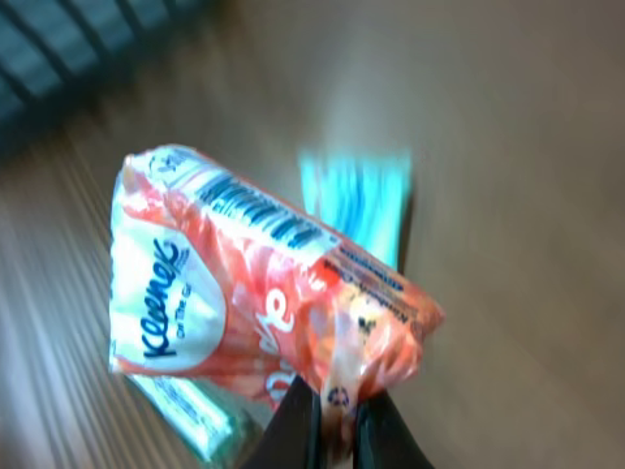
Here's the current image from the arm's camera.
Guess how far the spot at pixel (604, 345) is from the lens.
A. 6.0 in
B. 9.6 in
B
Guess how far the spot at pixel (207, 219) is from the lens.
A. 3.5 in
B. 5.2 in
A
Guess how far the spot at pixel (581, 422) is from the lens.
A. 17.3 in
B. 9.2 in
B
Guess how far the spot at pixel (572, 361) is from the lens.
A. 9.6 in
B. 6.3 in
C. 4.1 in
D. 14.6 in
A
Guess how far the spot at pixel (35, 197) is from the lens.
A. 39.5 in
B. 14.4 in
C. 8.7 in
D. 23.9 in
B
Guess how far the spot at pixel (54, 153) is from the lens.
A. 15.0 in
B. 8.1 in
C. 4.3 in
A
